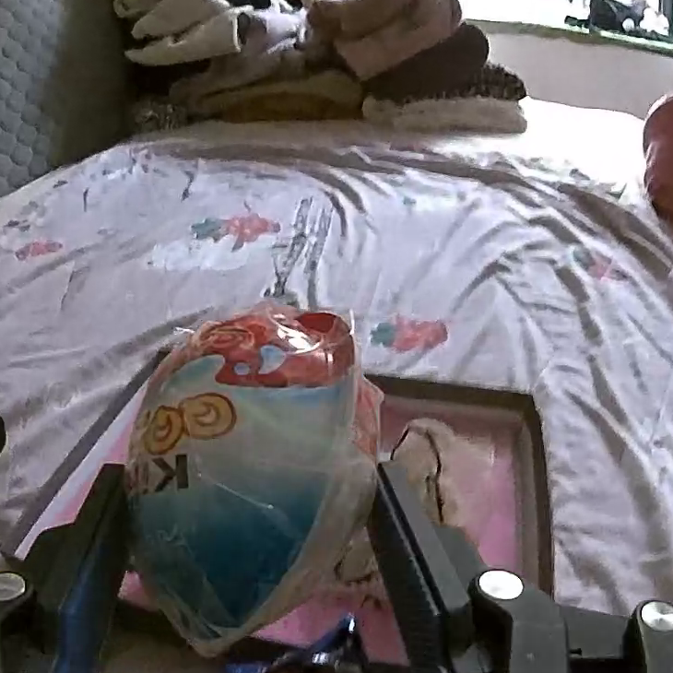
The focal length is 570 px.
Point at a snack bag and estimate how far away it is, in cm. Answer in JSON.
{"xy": [252, 453], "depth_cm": 8.8}
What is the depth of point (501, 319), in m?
0.508
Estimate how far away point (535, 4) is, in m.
2.402
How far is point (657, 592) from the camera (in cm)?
24.4
